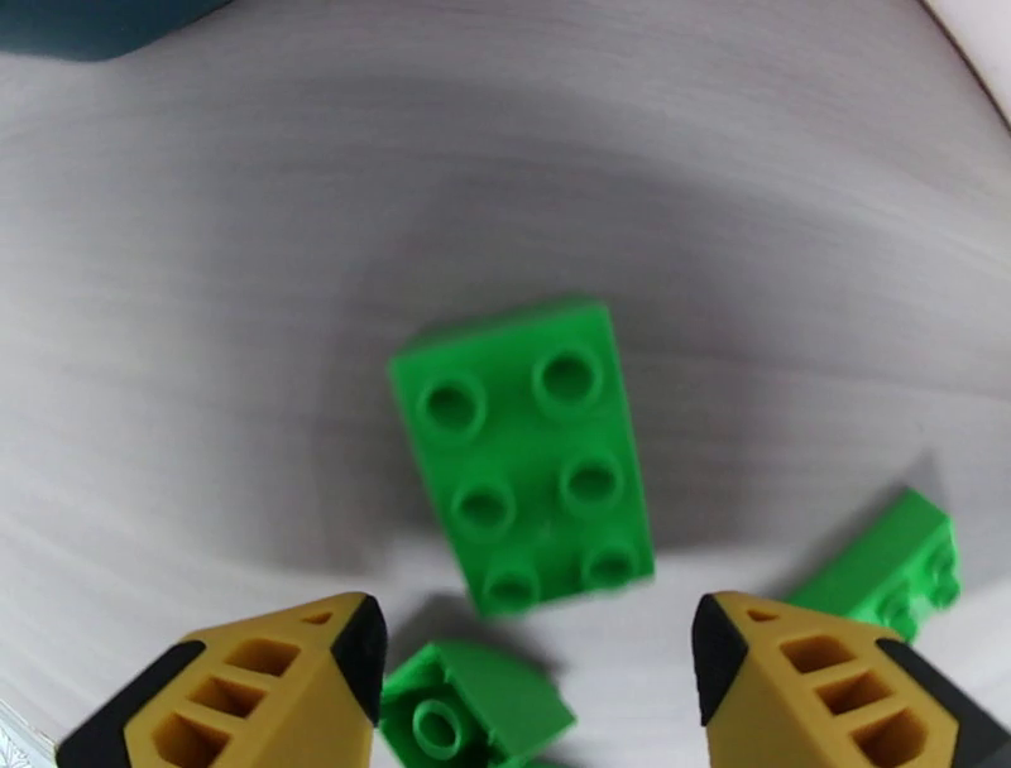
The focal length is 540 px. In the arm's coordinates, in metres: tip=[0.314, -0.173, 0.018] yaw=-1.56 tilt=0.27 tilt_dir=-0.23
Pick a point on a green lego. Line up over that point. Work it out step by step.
Green lego: pixel (513, 406)
Spot straight below the gripper: (528, 596)
Gap right in the picture ≈ -0.004 m
Gap up in the picture ≈ 0.047 m
Picture right, in the arm's axes = (cos(yaw), sin(yaw)) = (cos(-1.56), sin(-1.56)) = (0.011, -1.000)
Picture up, in the arm's axes = (-sin(yaw), cos(yaw)) = (1.000, 0.011)
Move = gap right × picture right + gap up × picture up = -0.004 × (0.011, -1.000) + 0.047 × (1.000, 0.011) = (0.047, 0.005) m
Goal = tip + move = (0.314, -0.173) + (0.047, 0.005) = (0.361, -0.168) m
Length of the move = √(0.047² + 0.005²) = 0.047 m
Already lined up (within 0.02 m)? 0.047 ≥ 0.02, so no
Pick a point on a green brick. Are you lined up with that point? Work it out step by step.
Green brick: pixel (465, 705)
Spot straight below the gripper: (528, 596)
Gap right in the picture ≈ -0.013 m
Gap up in the picture ≈ -0.016 m
Picture right, in the arm's axes = (cos(yaw), sin(yaw)) = (cos(-1.56), sin(-1.56)) = (0.011, -1.000)
Picture up, in the arm's axes = (-sin(yaw), cos(yaw)) = (1.000, 0.011)
Move = gap right × picture right + gap up × picture up = -0.013 × (0.011, -1.000) + (-0.016) × (1.000, 0.011) = (-0.016, 0.013) m
Goal = tip + move = (0.314, -0.173) + (-0.016, 0.013) = (0.298, -0.160) m
Length of the move = √((-0.016)² + 0.013²) = 0.021 m
Lined up (within 0.02 m)? 0.021 ≥ 0.02, so no
